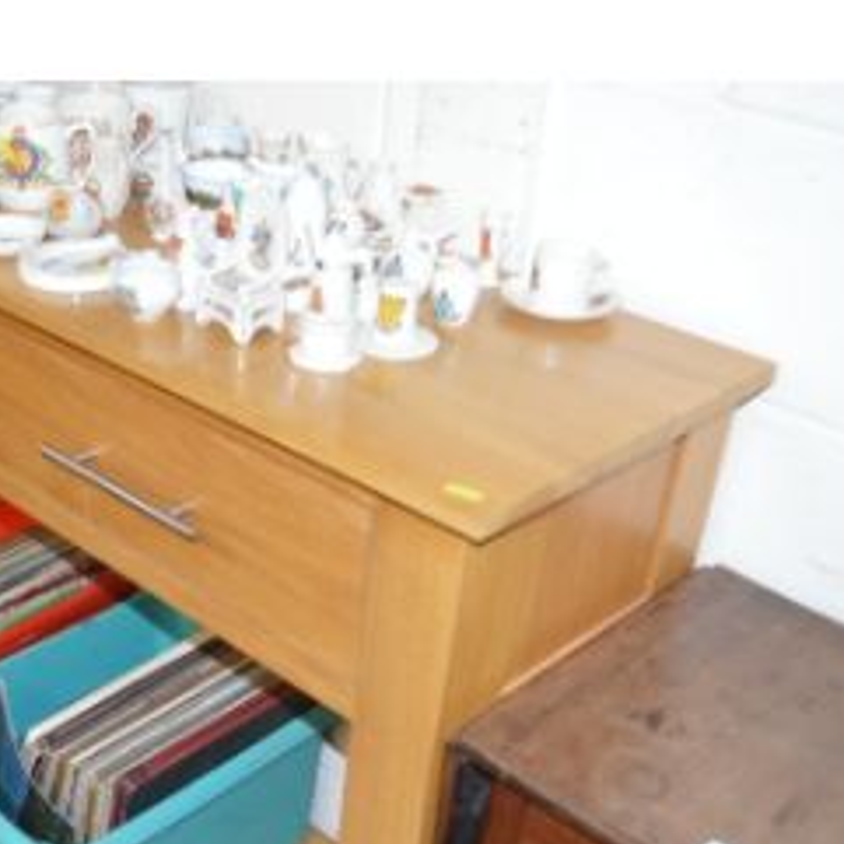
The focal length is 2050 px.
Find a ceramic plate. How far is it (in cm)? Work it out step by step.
Position in the image: (537, 309)
Endpoints: (502, 295), (614, 309)
Size in the image = sqrt((614 - 502)^2 + (309 - 295)^2) = 113 px
True size: about 10.7 cm
Depth = focal length * true size / size in the image = 2050 * 10.7 / 113 = 194.1 cm
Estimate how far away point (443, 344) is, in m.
1.889
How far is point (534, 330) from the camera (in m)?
1.925
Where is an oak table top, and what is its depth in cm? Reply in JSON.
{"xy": [362, 418], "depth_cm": 176.0}
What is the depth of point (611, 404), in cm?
180.1
